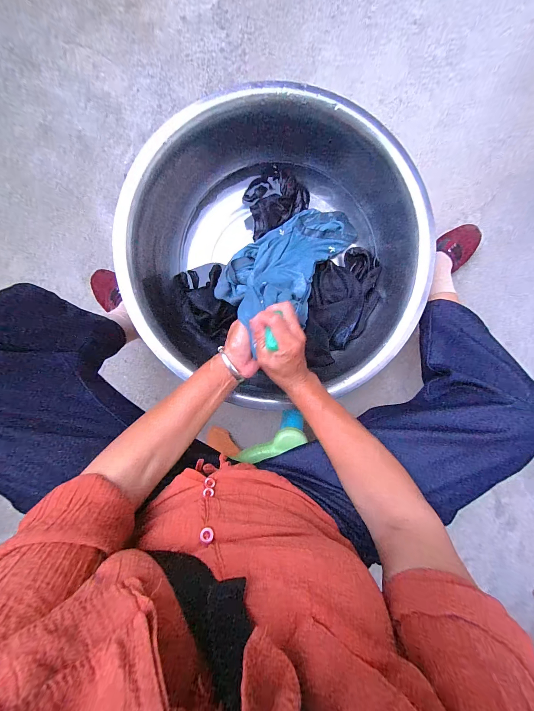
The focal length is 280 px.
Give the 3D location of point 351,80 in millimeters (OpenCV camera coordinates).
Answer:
(197, -641, 643)

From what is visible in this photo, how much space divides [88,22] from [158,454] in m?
1.023

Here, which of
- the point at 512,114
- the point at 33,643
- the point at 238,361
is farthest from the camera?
the point at 512,114

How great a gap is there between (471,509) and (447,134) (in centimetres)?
90.8

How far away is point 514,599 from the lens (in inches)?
26.99

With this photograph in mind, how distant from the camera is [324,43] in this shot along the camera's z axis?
2.109 ft

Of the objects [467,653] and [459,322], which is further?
[459,322]

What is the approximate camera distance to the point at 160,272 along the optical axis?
1.876 feet

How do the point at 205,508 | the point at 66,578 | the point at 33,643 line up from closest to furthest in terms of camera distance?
the point at 33,643 → the point at 66,578 → the point at 205,508

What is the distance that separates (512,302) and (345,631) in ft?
2.642

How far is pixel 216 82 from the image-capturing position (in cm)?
66.6

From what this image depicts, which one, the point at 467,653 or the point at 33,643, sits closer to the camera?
the point at 33,643

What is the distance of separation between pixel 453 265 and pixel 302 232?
33.7 centimetres

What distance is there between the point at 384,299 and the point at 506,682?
0.536 m

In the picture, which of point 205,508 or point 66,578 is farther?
point 205,508

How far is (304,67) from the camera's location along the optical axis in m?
0.648

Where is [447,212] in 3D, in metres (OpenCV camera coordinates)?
(0.440, -0.347, 0.671)

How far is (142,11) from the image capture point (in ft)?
2.141

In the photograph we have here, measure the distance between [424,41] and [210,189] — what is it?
0.619 metres

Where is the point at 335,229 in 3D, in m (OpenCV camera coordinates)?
(0.150, -0.277, 0.607)

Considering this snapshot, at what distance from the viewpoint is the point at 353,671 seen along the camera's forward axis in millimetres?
151

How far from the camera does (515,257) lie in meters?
0.676

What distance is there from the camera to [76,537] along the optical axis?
22.0cm
